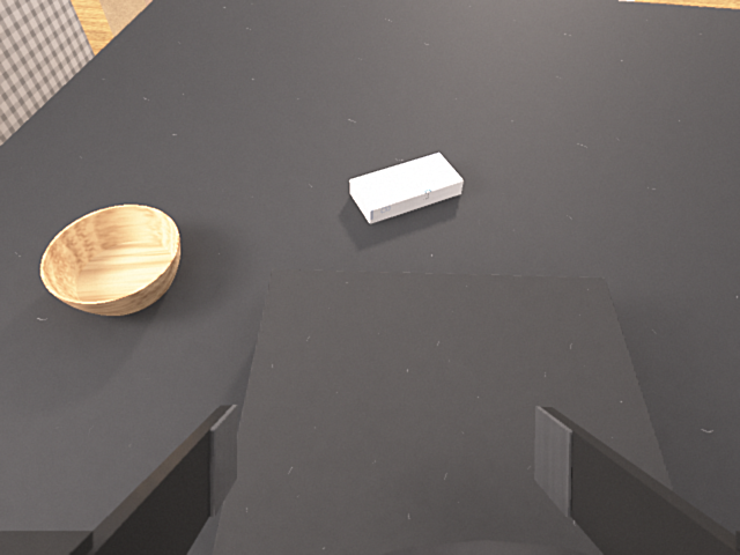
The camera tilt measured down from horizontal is 51°.
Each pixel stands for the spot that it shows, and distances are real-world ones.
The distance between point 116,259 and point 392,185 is 17.0 cm.
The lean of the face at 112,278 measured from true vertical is 90°.
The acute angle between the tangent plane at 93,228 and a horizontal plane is 73°.
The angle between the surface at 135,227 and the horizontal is 66°.
